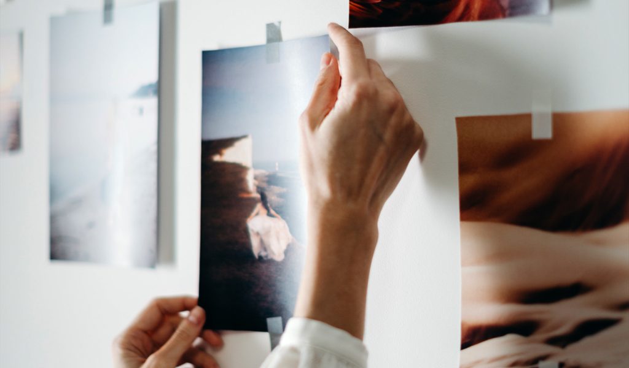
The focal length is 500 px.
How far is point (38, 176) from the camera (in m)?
0.73
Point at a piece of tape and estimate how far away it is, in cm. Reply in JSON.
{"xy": [542, 114], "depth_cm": 49.2}
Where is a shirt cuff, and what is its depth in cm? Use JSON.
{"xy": [324, 340], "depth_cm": 40.7}
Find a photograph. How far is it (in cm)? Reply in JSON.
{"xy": [254, 181], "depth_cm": 58.7}
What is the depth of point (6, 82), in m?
0.74
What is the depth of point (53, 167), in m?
0.71
